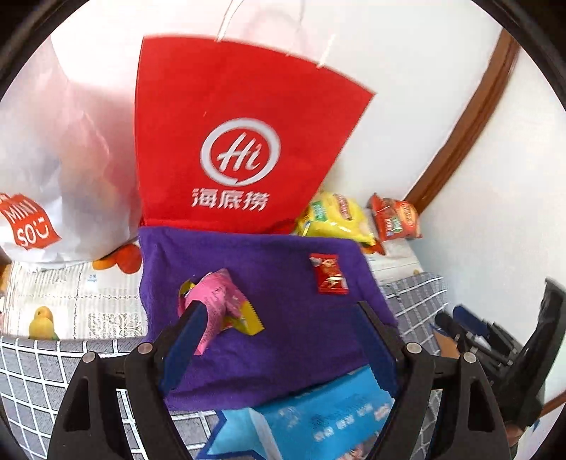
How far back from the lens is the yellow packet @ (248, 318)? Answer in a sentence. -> The camera sees the yellow packet @ (248, 318) at a depth of 223 mm.
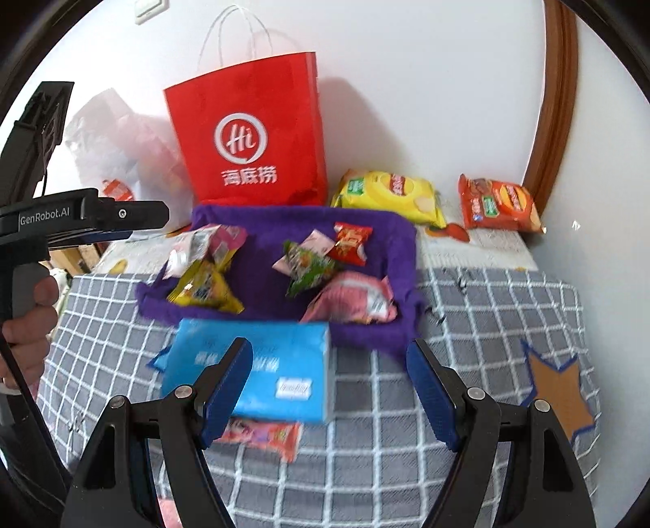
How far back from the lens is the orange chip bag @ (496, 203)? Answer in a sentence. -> The camera sees the orange chip bag @ (496, 203) at a depth of 377 mm.
